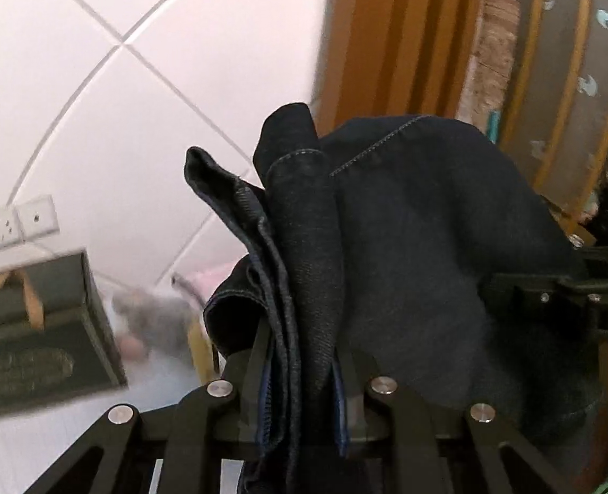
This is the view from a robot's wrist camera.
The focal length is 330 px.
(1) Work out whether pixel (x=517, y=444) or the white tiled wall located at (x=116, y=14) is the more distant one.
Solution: The white tiled wall located at (x=116, y=14)
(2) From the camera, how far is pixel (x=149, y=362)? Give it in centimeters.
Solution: 43.2 centimetres
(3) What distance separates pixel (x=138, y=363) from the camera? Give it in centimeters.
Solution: 42.6 centimetres
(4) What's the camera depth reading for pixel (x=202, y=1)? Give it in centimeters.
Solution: 46.1 centimetres
